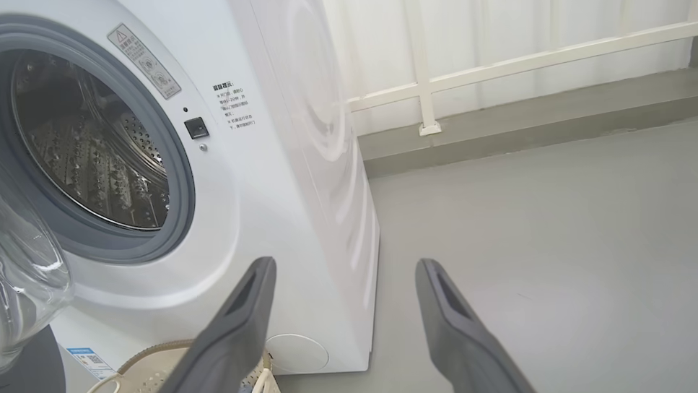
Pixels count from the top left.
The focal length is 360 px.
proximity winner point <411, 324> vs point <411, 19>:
Point <411, 324>.
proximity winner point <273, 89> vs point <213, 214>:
Point <273, 89>.
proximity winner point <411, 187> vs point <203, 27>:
Point <203, 27>.
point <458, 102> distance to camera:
54.5 in.
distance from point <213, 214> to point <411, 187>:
30.8 in.
